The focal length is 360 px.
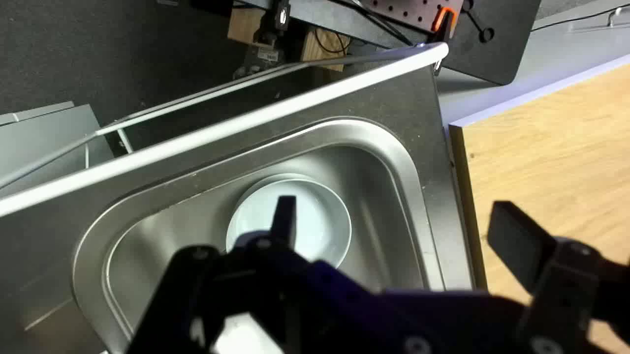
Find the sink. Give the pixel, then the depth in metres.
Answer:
(408, 191), 0.460 metres

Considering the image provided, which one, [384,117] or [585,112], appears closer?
[384,117]

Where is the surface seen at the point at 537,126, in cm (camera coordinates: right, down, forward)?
(29.6, -7.0, 48.5)

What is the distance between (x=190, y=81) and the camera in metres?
1.203

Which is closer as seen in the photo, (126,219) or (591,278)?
(591,278)

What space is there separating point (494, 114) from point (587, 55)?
0.683ft

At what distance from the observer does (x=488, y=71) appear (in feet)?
1.833

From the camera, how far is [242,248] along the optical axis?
4.54 inches

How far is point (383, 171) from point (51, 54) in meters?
1.127

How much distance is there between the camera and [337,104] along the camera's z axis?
15.83 inches

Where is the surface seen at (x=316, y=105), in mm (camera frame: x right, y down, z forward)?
(-1, -80, 395)

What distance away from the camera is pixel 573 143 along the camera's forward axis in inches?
20.12

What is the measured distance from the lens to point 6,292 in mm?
368

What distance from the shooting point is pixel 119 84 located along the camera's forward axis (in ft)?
3.762

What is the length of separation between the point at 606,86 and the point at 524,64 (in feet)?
0.378

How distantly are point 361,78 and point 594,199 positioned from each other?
0.431 m

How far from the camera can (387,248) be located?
600 mm

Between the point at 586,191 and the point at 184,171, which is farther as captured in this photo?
the point at 586,191
